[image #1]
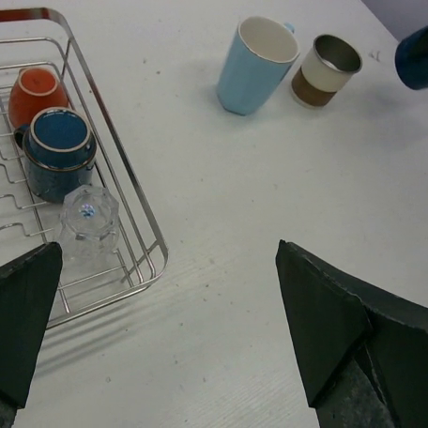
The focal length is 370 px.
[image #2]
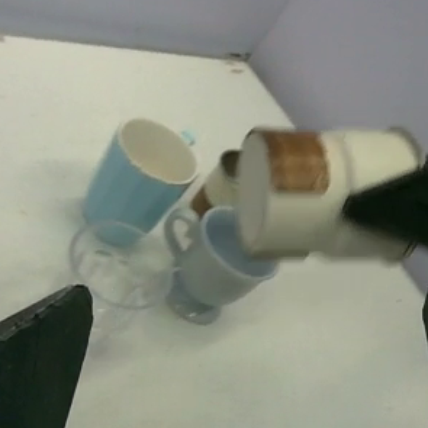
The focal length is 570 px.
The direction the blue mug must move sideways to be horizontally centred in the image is right.
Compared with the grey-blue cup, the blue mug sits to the left in the photo.
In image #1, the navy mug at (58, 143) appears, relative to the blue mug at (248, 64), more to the left.
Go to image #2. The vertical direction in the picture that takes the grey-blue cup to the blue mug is up.
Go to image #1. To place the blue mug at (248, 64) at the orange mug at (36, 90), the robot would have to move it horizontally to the left in the image.
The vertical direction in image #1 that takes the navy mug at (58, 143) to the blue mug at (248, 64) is up.
